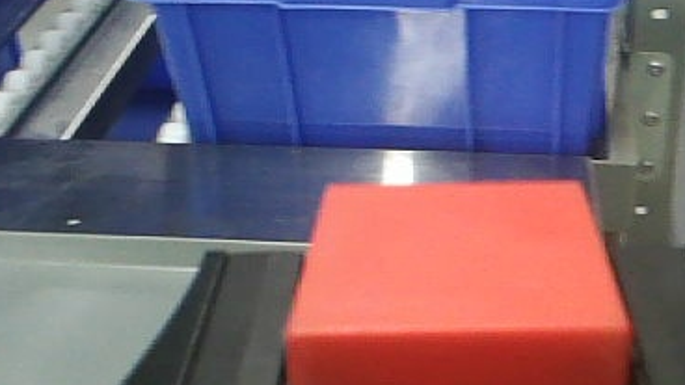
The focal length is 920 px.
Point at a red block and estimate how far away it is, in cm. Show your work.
Pixel: (455, 354)
Endpoints: (285, 359), (631, 359)
Size in pixels = 631 − 285 = 346 px
Real size ≈ 3.2 cm
Distance = focal length × real size ÷ size in pixels = 920 × 3.2 ÷ 346 = 8.5 cm
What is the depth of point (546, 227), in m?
0.100
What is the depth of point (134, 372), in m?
0.089
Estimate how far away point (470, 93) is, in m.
0.678
